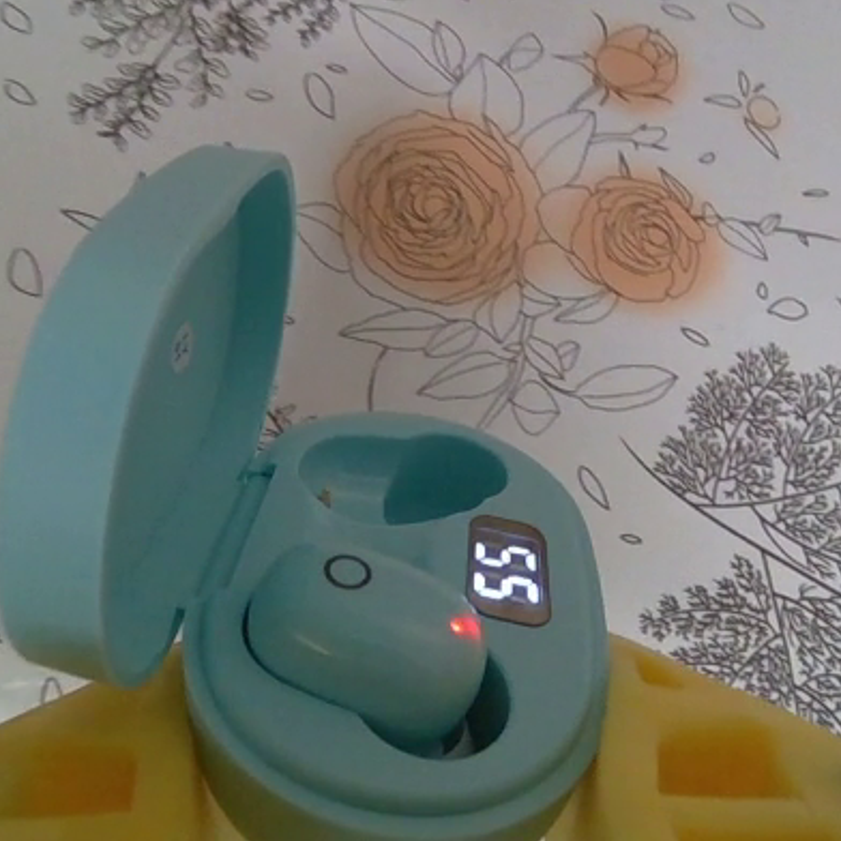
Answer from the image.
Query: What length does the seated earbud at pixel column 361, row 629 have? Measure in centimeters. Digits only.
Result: 2.0
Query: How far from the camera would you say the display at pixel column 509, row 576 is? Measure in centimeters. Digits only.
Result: 8.3
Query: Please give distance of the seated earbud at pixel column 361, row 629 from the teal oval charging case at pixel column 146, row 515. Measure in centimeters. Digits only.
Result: 2.2
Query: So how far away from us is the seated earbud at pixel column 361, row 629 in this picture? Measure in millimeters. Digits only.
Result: 67
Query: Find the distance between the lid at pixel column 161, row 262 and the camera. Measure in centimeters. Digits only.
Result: 5.8
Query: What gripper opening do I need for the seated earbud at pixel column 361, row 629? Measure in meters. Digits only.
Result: 0.013
